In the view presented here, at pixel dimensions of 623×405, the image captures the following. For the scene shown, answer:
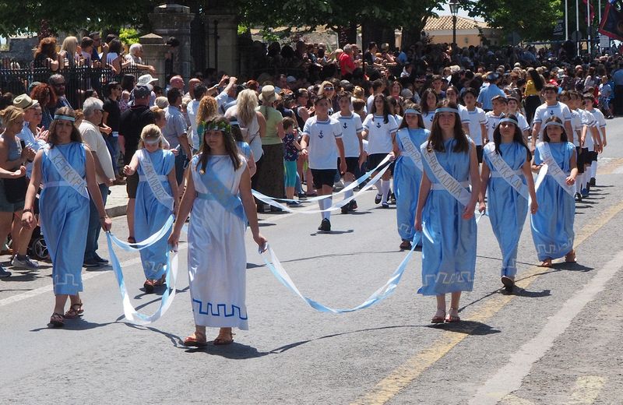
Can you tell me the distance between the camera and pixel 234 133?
9352mm

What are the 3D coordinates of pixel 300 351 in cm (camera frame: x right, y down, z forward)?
(-8, 103, 798)

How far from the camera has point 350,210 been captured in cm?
1614

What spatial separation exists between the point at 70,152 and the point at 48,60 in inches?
377

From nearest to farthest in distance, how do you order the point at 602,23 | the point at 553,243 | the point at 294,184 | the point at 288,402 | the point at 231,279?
the point at 288,402
the point at 231,279
the point at 553,243
the point at 294,184
the point at 602,23

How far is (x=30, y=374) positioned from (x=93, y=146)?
436 centimetres

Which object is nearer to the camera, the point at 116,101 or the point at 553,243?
the point at 553,243

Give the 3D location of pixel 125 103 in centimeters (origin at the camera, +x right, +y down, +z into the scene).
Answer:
(-297, -158, 1850)

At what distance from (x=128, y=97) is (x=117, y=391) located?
1194 cm

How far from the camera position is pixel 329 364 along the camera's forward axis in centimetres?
758

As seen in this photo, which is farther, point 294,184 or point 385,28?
point 385,28

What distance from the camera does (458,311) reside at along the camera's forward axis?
902 centimetres

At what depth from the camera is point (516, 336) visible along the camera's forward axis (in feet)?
27.2

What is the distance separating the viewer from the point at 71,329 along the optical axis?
350 inches

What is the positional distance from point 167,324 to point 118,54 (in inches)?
497

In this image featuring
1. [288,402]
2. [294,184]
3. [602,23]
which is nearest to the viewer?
[288,402]

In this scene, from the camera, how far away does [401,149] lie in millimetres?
12844

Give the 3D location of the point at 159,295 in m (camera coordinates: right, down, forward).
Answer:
(-1.36, 0.83, 10.32)

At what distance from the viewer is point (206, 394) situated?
6.92 meters

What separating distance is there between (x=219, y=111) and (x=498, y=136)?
560cm

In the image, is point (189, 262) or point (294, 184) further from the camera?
point (294, 184)

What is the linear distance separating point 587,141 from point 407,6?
559 inches

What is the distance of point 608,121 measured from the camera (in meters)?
35.5
